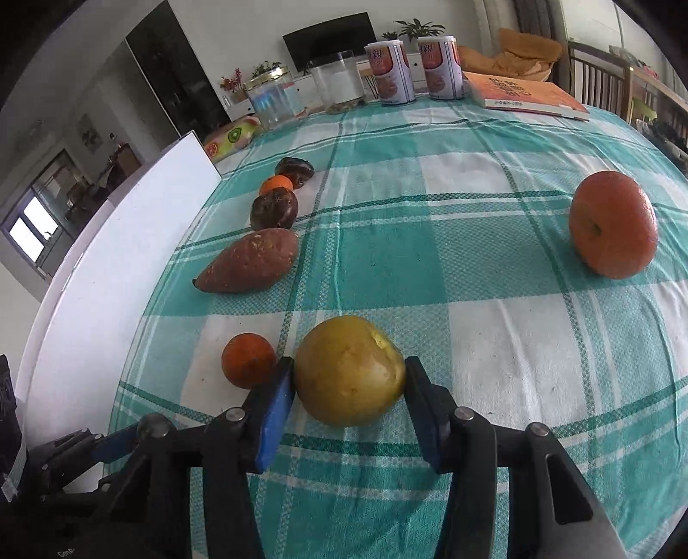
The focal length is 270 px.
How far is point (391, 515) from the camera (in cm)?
8.8
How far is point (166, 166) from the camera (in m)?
0.249
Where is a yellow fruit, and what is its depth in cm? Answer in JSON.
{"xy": [349, 373], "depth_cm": 9.3}
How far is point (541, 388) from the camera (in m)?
0.100
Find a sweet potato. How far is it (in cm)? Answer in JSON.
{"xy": [254, 262], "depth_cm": 16.4}
